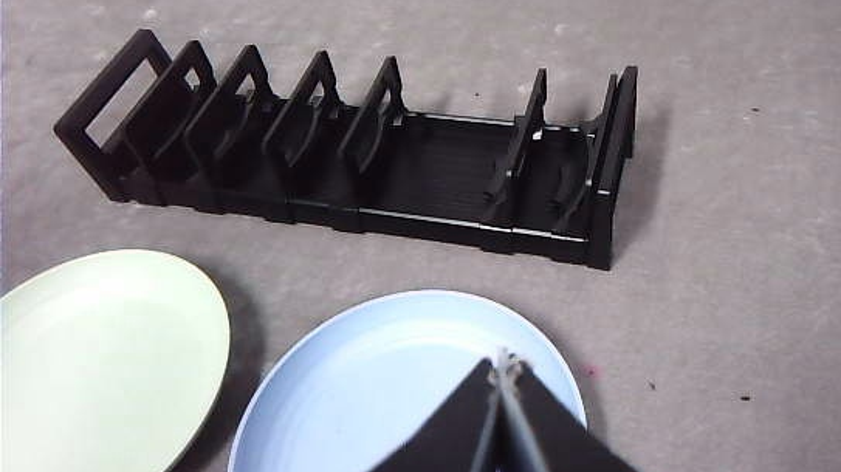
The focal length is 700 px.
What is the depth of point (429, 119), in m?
0.547
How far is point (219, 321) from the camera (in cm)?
46.4
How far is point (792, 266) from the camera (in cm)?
45.3
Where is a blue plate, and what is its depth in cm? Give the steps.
Pixel: (374, 395)
Endpoints: (234, 437), (548, 340)
Span in the image = √((548 - 234)² + (437 - 340)²) = 329 px
Physical span ≈ 18.7 cm
Distance = focal length × physical span / span in the image = 700 × 18.7 / 329 = 39.8 cm
